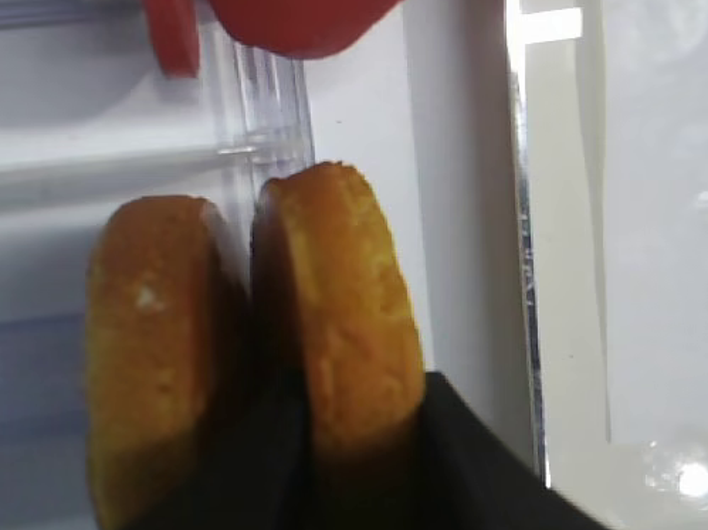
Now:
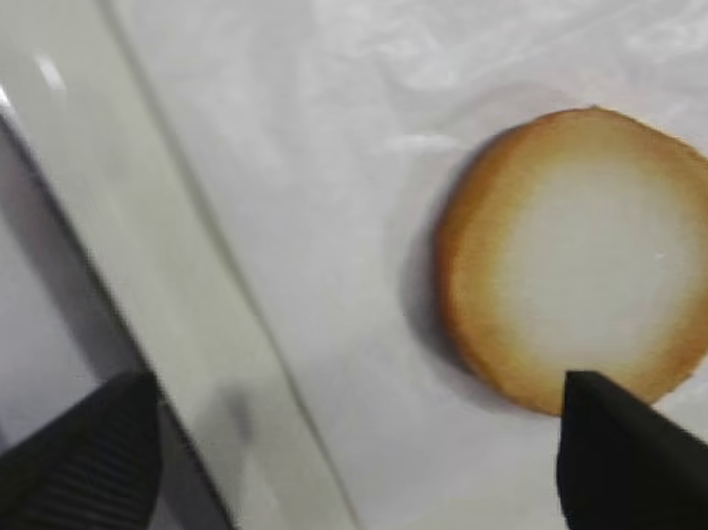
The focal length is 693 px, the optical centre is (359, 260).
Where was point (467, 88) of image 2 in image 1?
out of view
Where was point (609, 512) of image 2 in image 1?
on the gripper
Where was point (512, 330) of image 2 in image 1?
out of view
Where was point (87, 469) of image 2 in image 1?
on the gripper
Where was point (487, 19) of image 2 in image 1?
out of view
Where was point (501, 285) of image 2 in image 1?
out of view
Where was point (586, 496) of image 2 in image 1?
on the gripper
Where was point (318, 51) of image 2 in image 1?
out of view
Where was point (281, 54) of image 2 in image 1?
out of view
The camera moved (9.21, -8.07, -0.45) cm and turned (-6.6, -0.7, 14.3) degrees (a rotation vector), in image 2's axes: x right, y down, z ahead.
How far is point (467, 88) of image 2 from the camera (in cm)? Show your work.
Match in image 1: out of view, so can't triangulate
Depth by eye ≈ 20.4 cm
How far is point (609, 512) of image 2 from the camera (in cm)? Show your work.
Match in image 1: it moves with the camera, so can't triangulate
Depth by eye ≈ 10.2 cm
